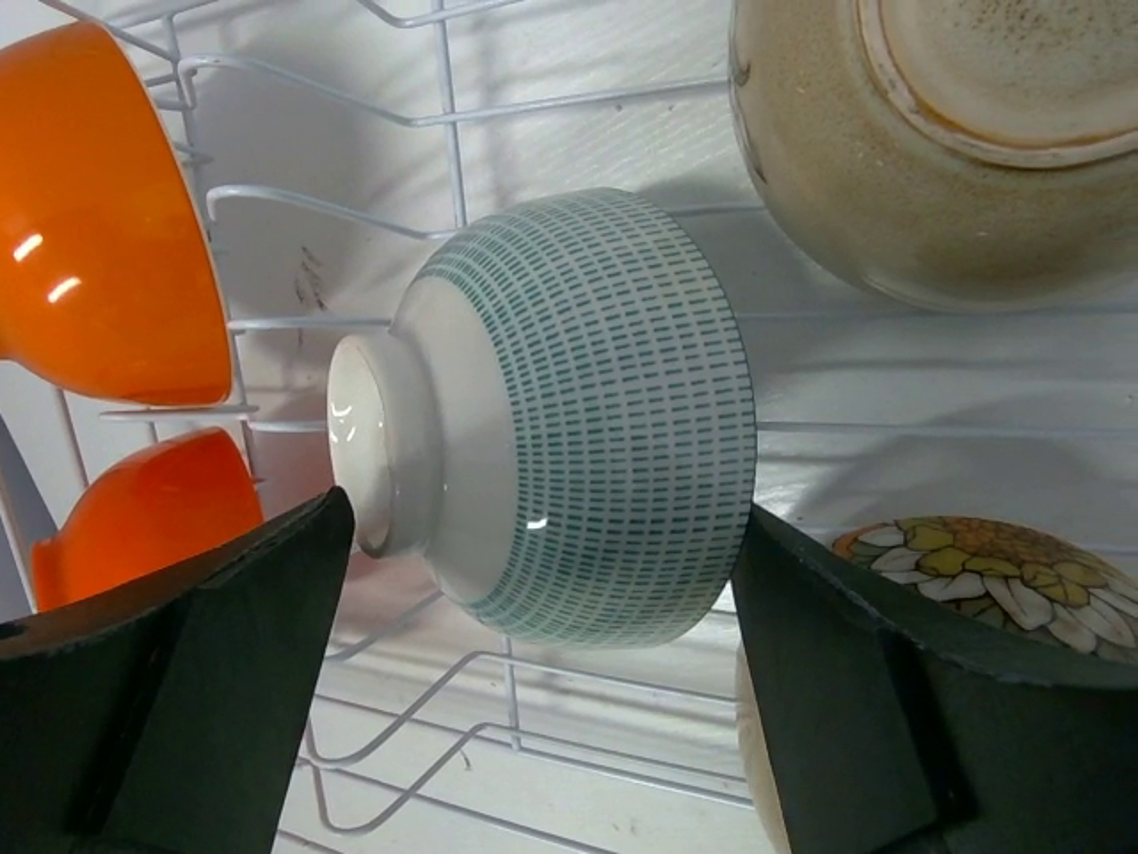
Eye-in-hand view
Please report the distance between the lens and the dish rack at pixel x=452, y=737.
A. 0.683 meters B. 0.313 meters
B
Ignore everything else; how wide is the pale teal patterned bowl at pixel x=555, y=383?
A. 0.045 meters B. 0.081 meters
B
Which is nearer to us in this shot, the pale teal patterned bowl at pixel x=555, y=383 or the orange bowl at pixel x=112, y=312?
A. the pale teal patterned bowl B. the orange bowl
A
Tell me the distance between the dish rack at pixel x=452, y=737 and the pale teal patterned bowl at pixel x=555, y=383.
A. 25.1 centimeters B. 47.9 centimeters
A
